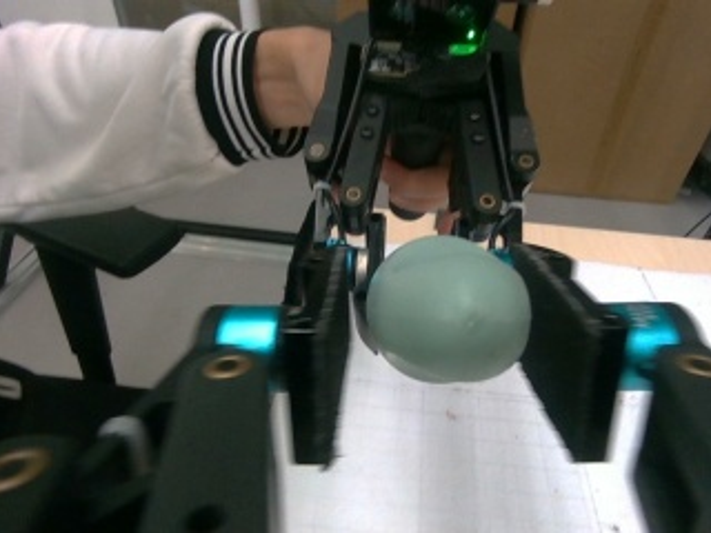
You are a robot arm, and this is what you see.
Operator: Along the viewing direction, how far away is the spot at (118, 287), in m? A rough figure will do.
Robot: 1.47 m from the camera.
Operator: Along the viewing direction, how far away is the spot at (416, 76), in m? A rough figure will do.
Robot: 0.18 m from the camera.
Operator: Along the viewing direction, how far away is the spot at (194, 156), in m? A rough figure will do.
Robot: 0.34 m from the camera.
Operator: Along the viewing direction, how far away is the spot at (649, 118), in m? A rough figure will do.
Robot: 1.75 m from the camera.
